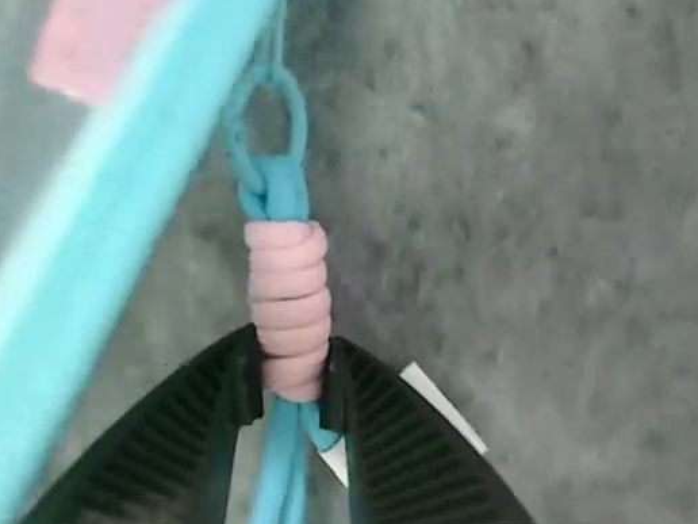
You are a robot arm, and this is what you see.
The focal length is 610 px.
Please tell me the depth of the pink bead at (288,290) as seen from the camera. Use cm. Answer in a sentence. I'd estimate 11.8 centimeters.
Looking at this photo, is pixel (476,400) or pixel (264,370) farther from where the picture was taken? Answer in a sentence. Pixel (476,400), it's more distant.
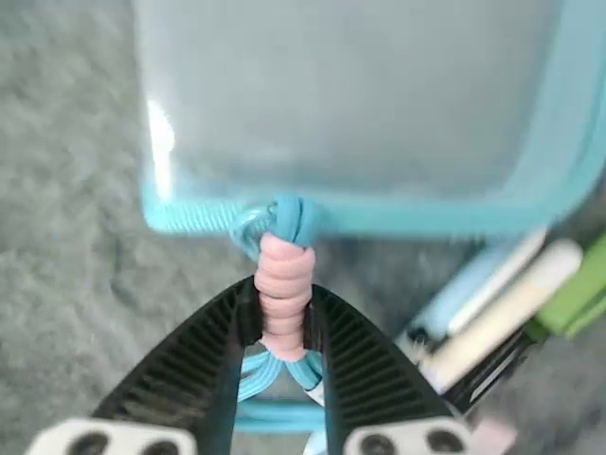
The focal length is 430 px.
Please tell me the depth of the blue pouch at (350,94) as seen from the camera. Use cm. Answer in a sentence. I'd estimate 12.8 centimeters.
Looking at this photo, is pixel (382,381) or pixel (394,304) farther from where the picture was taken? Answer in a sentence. Pixel (394,304), it's more distant.
